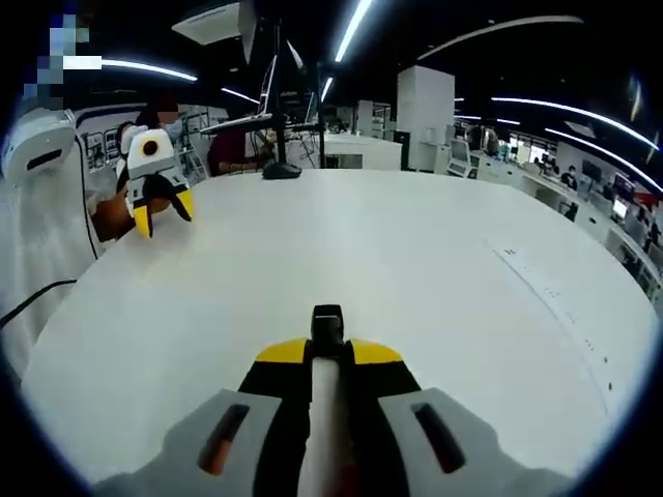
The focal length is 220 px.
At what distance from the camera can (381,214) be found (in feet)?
1.02

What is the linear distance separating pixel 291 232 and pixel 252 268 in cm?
7.9

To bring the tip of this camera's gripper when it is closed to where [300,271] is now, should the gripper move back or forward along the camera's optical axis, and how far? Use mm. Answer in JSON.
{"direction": "forward", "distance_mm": 70}

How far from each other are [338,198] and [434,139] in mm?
4469

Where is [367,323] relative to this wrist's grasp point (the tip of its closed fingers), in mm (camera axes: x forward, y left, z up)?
(17, -14, 2)

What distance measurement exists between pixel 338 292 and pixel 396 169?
2.03 meters

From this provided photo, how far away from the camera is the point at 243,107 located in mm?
4286

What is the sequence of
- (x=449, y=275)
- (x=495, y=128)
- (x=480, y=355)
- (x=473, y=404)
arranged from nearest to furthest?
(x=473, y=404) → (x=480, y=355) → (x=449, y=275) → (x=495, y=128)

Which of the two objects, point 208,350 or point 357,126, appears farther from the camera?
point 357,126

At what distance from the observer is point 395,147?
1832 millimetres

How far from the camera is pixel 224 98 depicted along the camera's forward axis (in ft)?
13.39

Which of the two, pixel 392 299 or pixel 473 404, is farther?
pixel 392 299

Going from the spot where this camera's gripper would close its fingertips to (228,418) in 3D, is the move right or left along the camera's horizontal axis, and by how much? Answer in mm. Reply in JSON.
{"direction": "left", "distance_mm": 42}

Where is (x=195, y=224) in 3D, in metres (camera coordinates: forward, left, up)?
(0.289, 0.213, 0.037)

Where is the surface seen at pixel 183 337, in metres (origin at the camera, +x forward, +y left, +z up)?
(0.126, 0.112, -0.068)

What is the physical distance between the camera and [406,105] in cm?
386.3

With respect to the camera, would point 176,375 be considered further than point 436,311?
No

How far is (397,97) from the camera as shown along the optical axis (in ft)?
14.12

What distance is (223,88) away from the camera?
3904 millimetres

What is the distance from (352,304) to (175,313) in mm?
150

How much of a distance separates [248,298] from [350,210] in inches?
8.24

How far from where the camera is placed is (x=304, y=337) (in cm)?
13.5

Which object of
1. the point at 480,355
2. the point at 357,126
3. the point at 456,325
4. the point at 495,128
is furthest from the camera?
the point at 357,126

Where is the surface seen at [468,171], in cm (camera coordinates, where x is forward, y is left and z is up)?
(238.9, -186.7, 103.8)

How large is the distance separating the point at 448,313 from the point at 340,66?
231.34 inches

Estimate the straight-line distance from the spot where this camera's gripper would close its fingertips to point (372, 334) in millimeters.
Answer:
18

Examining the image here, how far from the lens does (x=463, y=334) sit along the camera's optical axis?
12.6 centimetres
